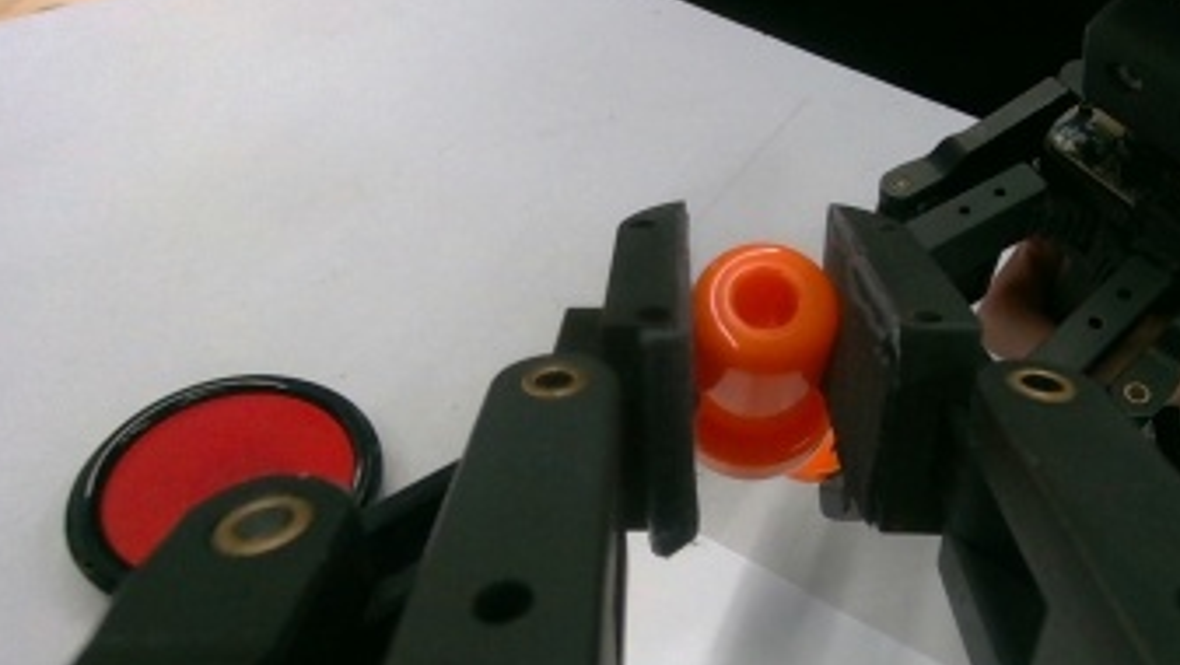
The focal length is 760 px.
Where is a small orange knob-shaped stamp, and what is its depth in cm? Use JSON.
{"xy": [761, 292], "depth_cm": 10.3}
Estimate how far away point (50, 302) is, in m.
0.226
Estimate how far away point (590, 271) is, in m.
0.291
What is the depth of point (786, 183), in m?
0.367
